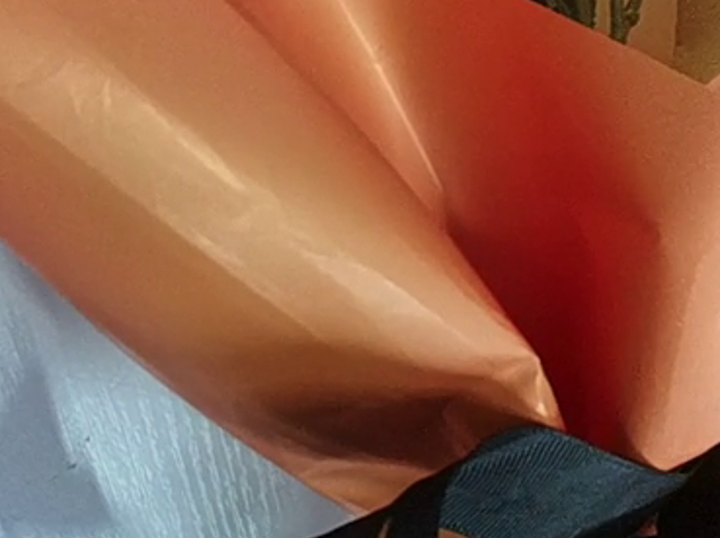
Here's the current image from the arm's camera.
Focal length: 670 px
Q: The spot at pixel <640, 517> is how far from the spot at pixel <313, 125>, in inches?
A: Roughly 4.2 in.
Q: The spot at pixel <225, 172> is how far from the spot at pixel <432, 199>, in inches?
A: Roughly 2.0 in.
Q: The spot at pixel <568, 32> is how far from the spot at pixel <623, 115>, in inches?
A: Roughly 0.5 in.
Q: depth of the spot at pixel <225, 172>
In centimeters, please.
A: Roughly 6.1 cm.
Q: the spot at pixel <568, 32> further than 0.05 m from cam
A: Yes.
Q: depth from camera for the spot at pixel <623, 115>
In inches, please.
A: Roughly 3.2 in.
